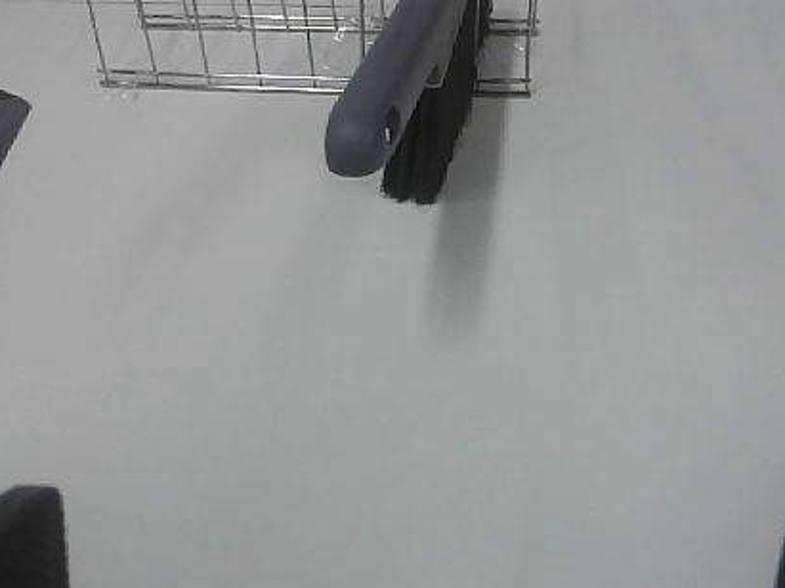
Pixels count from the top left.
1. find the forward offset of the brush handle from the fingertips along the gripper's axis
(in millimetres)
around 362 millimetres
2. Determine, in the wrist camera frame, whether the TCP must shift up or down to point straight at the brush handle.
up
